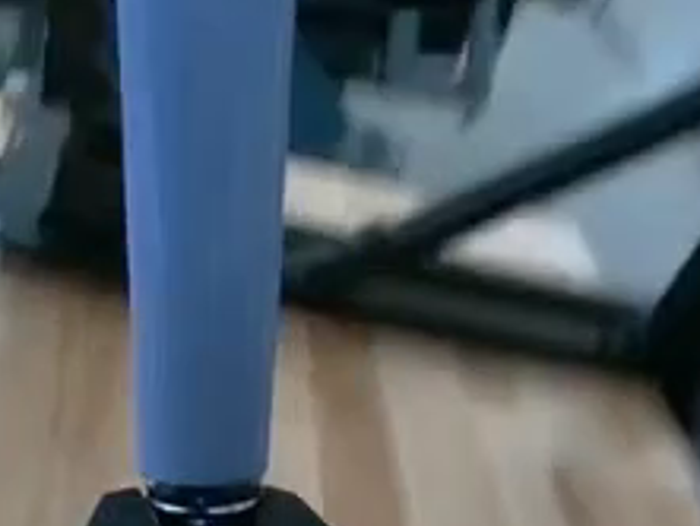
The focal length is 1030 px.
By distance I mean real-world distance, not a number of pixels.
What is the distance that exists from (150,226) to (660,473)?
0.569 m

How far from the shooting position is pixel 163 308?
97mm

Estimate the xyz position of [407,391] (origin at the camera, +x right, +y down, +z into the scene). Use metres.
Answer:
(0.029, 0.074, 0.603)

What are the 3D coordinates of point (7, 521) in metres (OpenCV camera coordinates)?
(-0.149, 0.113, 0.424)

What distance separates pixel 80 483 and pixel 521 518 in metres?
0.228

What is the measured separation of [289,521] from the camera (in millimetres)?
95

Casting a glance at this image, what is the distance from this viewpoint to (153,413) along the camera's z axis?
9.9 centimetres

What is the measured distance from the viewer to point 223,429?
100mm

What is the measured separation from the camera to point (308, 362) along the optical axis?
591mm

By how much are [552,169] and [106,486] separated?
30.2 centimetres

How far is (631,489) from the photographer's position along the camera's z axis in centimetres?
59.9

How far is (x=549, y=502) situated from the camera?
0.564m

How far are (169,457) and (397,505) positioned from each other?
1.433 feet

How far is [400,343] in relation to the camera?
0.639 meters

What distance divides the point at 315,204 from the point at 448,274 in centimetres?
10.3

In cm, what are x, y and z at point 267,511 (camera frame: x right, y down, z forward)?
(-0.8, 2.4, 9.8)

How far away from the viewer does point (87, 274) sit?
0.585 metres
